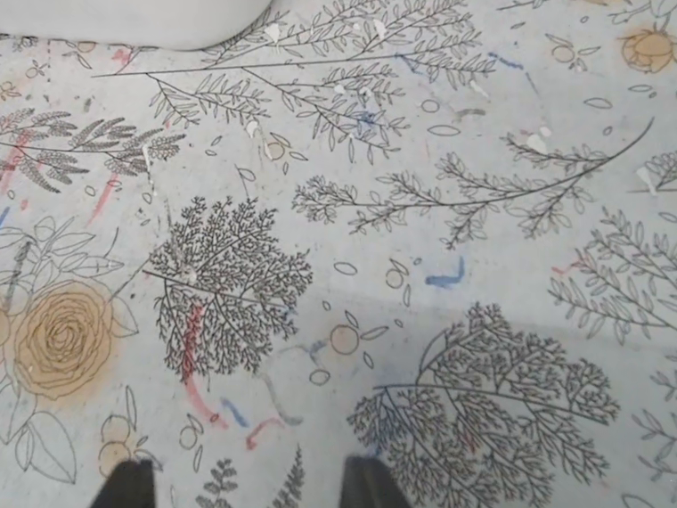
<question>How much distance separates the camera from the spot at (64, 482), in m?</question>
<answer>0.192 m</answer>
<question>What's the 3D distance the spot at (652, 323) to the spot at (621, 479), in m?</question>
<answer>0.044 m</answer>
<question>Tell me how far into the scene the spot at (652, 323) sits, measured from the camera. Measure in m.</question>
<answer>0.206 m</answer>
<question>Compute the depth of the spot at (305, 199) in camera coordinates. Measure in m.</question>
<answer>0.223 m</answer>
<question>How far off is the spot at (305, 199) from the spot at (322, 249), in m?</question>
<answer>0.020 m</answer>
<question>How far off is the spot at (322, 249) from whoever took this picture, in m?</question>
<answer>0.217 m</answer>
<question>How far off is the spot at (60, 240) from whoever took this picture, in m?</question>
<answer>0.221 m</answer>
